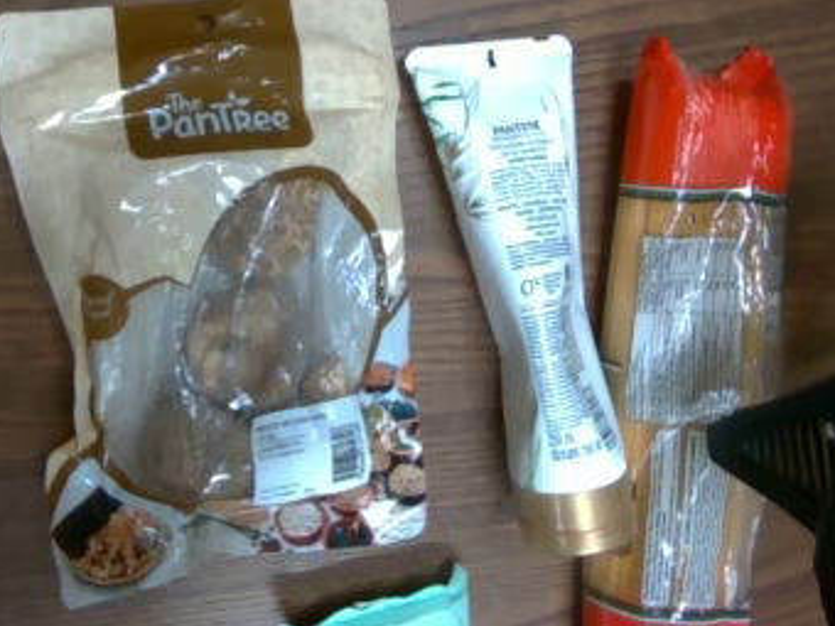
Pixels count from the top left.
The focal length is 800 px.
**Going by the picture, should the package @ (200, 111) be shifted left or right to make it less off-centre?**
right

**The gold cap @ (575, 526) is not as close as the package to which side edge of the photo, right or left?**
left

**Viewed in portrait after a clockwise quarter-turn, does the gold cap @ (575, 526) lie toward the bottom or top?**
bottom

